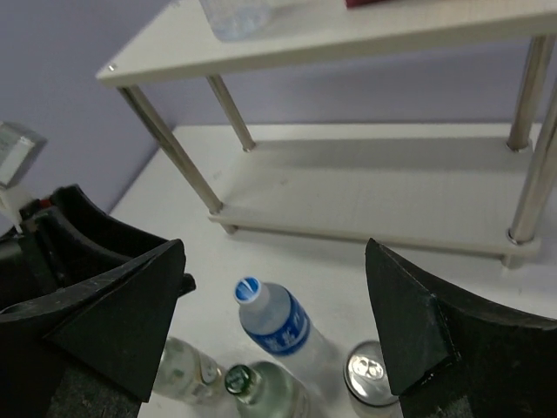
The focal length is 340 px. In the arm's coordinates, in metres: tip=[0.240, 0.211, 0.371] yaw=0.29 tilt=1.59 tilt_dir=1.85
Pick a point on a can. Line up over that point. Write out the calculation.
Can: at (372, 400)
Going straight down, the gripper lands at: (363, 377)
Error right in the image ≈ 0.005 m
Error up in the image ≈ -0.018 m
Image right, in the arm's axes = (cos(yaw), sin(yaw)) = (cos(0.29), sin(0.29)) = (0.958, 0.286)
Image up, in the arm's axes = (-sin(yaw), cos(yaw)) = (-0.286, 0.958)
Move = error right · image right + error up · image up = 0.005 · (0.958, 0.286) + (-0.018) · (-0.286, 0.958) = (0.010, -0.016) m
New position = tip + move = (0.240, 0.211) + (0.010, -0.016) = (0.250, 0.195) m
Length of the move = √(0.010² + (-0.016)²) = 0.019 m
Lined up already (within 0.02 m)? 0.019 < 0.02, so yes
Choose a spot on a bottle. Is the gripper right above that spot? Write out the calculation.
Bottle: at (232, 19)
Going straight down, the gripper lands at: (363, 377)
Error right in the image ≈ -0.047 m
Error up in the image ≈ 0.272 m
Image right, in the arm's axes = (cos(yaw), sin(yaw)) = (cos(0.29), sin(0.29)) = (0.958, 0.286)
Image up, in the arm's axes = (-sin(yaw), cos(yaw)) = (-0.286, 0.958)
Move = error right · image right + error up · image up = -0.047 · (0.958, 0.286) + 0.272 · (-0.286, 0.958) = (-0.123, 0.247) m
New position = tip + move = (0.240, 0.211) + (-0.123, 0.247) = (0.117, 0.458) m
Length of the move = √((-0.123)² + 0.247²) = 0.276 m
Lined up (within 0.02 m)? 0.276 ≥ 0.02, so no
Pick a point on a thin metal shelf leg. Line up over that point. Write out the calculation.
Thin metal shelf leg: at (132, 93)
Going straight down, the gripper lands at: (363, 377)
Error right in the image ≈ -0.216 m
Error up in the image ≈ 0.305 m
Image right, in the arm's axes = (cos(yaw), sin(yaw)) = (cos(0.29), sin(0.29)) = (0.958, 0.286)
Image up, in the arm's axes = (-sin(yaw), cos(yaw)) = (-0.286, 0.958)
Move = error right · image right + error up · image up = -0.216 · (0.958, 0.286) + 0.305 · (-0.286, 0.958) = (-0.294, 0.230) m
New position = tip + move = (0.240, 0.211) + (-0.294, 0.230) = (-0.054, 0.441) m
Length of the move = √((-0.294)² + 0.230²) = 0.373 m
Lined up already (within 0.02 m)? 0.373 ≥ 0.02, so no
